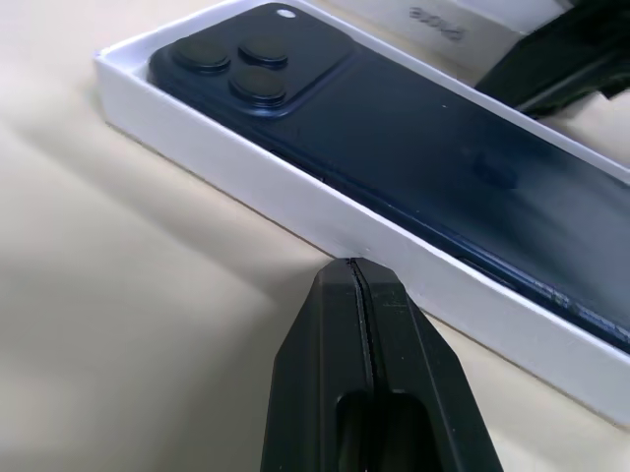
Prompt: What's the distance from my viewpoint to the point at (x=567, y=324)? Answer in millimeters. Digits only.
Response: 84

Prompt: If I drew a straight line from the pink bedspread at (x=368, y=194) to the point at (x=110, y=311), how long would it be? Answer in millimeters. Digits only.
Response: Pink bedspread not visible.

Prompt: Of the point at (x=573, y=402) and the point at (x=437, y=41), which one is farther from the camera?
Response: point at (x=437, y=41)

